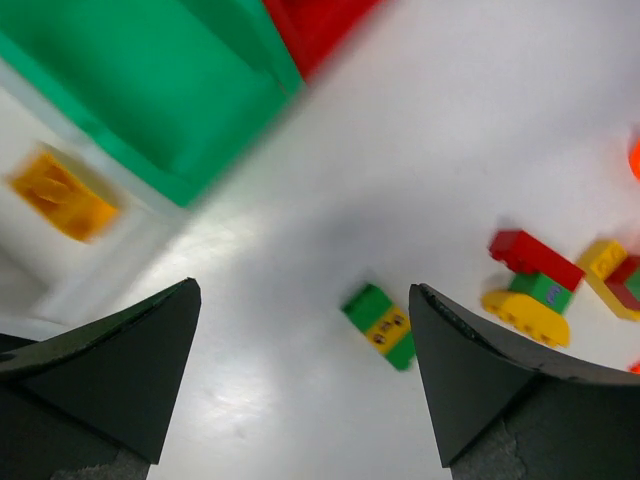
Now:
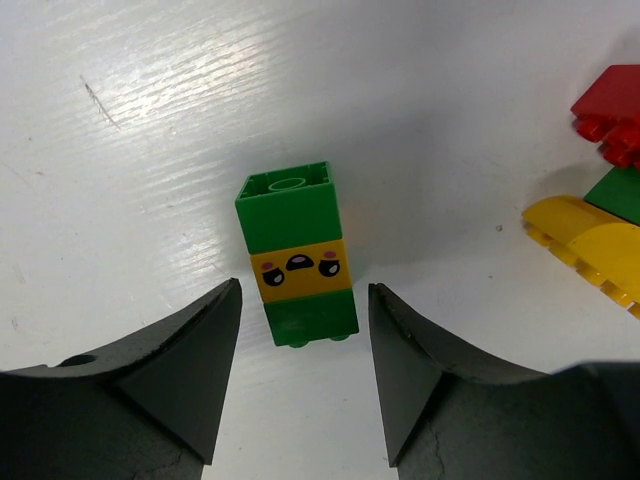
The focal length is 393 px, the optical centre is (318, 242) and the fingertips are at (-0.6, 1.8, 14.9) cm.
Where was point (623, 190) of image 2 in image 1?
[524, 283]
